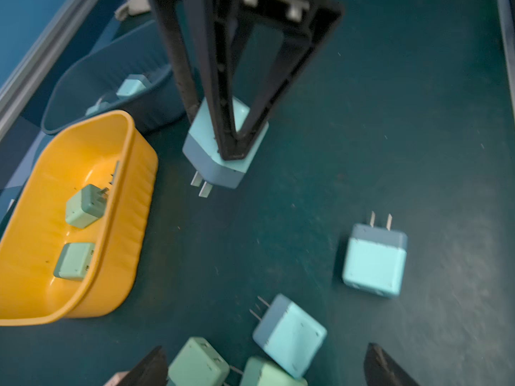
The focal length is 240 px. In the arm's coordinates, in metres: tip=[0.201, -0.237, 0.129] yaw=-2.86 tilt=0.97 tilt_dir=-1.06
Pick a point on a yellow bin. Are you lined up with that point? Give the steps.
Yellow bin: pixel (24, 296)
Where the gripper would land if lowered straight down: (305, 339)
Offset right in the image ≈ -0.310 m
Offset up in the image ≈ 0.042 m
Image right, in the arm's axes = (cos(yaw), sin(yaw)) = (cos(-2.86), sin(-2.86)) = (-0.961, -0.278)
Image up, in the arm's axes = (-sin(yaw), cos(yaw)) = (0.278, -0.961)
Move = offset right × image right + offset up × image up = -0.310 × (-0.961, -0.278) + 0.042 × (0.278, -0.961) = (0.310, 0.046) m
Goal = tip + move = (0.201, -0.237) + (0.310, 0.046) = (0.511, -0.191) m
Length of the move = √(0.310² + 0.046²) = 0.313 m
Lined up (within 0.02 m)? 0.313 ≥ 0.02, so no
